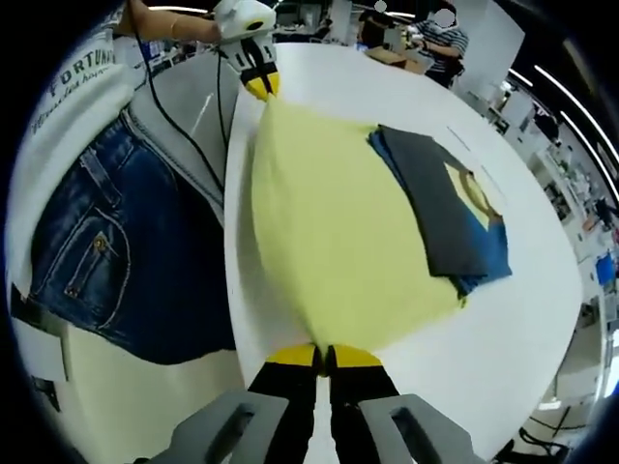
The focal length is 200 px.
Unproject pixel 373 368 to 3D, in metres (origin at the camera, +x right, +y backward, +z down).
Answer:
(0.024, -0.076, 0.053)

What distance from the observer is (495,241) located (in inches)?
9.42

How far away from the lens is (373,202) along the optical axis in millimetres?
237

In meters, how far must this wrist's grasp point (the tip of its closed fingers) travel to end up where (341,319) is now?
0.051

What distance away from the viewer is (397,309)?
18.5cm

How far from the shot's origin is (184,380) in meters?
0.701

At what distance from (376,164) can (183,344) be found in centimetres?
36.4

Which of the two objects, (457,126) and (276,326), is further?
(457,126)

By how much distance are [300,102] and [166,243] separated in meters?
0.380

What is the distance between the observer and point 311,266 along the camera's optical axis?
19.4 centimetres

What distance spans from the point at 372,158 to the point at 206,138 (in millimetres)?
251

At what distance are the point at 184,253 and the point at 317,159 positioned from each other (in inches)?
8.12

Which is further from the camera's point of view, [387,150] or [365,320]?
[387,150]

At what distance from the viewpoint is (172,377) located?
0.695 m

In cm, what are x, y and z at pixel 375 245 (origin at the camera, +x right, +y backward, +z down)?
(5.9, -21.2, -0.2)

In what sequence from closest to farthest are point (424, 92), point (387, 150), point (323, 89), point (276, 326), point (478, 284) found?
point (276, 326) < point (478, 284) < point (387, 150) < point (323, 89) < point (424, 92)

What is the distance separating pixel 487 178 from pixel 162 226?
23.51 inches

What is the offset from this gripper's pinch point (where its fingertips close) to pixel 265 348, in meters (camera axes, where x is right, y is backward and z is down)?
(-0.060, -0.036, 0.035)

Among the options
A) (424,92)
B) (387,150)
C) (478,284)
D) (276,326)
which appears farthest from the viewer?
(424,92)

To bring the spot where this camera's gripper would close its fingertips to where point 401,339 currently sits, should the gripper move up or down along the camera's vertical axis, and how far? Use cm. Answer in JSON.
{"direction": "down", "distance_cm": 3.5}

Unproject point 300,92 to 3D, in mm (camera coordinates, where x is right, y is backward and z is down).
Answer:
(-47, -392, -376)

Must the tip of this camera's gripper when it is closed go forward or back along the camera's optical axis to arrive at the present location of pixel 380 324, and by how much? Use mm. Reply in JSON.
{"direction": "forward", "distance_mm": 51}

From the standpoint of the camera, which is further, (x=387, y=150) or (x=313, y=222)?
(x=387, y=150)

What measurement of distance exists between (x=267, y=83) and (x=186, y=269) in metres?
0.276

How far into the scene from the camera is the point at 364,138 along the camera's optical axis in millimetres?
299

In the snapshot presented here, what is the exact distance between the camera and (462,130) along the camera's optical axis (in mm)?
452

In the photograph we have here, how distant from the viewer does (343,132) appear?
0.992 ft
